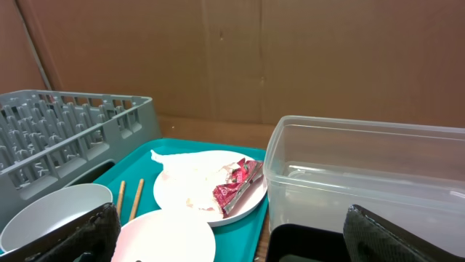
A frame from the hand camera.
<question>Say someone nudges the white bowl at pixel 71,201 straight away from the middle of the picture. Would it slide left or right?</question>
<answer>left</answer>
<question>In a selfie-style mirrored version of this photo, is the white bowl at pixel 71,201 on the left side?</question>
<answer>no</answer>
